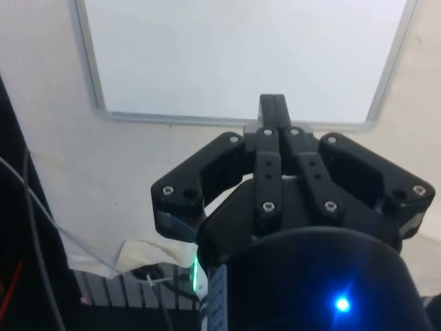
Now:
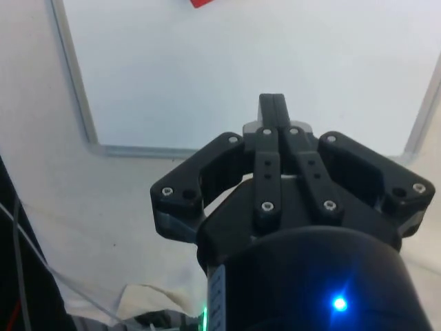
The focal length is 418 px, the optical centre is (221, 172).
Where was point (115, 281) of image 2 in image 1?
[115, 236]
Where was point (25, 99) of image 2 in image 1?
[43, 70]
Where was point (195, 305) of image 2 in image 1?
[187, 257]
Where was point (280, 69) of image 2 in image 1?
[263, 47]
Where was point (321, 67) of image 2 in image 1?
[297, 45]
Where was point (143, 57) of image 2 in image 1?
[148, 34]
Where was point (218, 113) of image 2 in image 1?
[210, 84]
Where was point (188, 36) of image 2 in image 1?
[187, 17]
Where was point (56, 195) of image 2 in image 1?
[65, 157]
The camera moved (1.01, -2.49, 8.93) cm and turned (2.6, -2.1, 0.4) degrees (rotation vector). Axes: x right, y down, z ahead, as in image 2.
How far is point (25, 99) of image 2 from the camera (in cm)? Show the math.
In image 1: (43, 70)
Lens distortion: small
Without the rotation = (43, 70) rotated by (-2.6, 2.1, -0.4) degrees = (62, 92)
Parallax in x = 62 - 25 = 37 px
Pixels from centre = 62 - 221 = -159 px
Depth = (focal length * move right - pixels from centre * move ahead) / parallax = (418 * 1.01 - (-159) * 8.93) / 37 = (422.18 - (-1419.87)) / 37 = 1842.05 / 37 = 49.8 cm
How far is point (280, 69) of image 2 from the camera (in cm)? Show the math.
In image 1: (263, 47)
Lens distortion: small
Without the rotation = (263, 47) rotated by (-2.6, 2.1, -0.4) degrees = (277, 67)
Parallax in x = 277 - 280 = -3 px, too small to triangulate
Depth by eye ~ 44.0 cm
